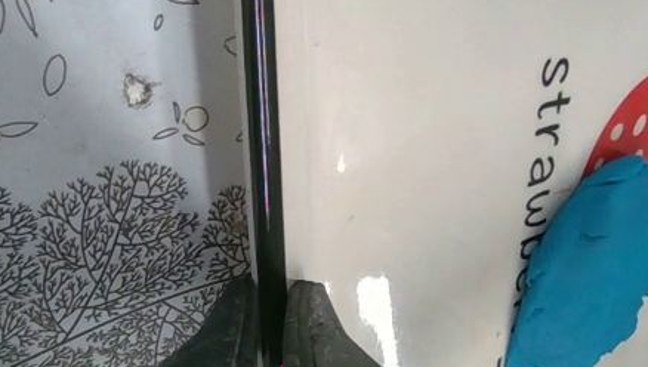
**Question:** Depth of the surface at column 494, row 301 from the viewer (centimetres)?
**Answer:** Approximately 20.5 cm.

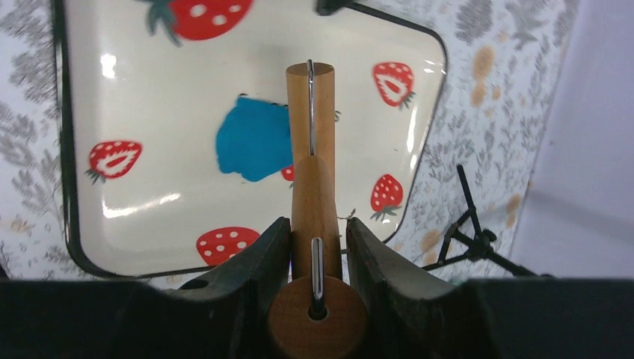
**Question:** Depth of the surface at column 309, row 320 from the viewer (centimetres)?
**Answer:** Approximately 8.8 cm.

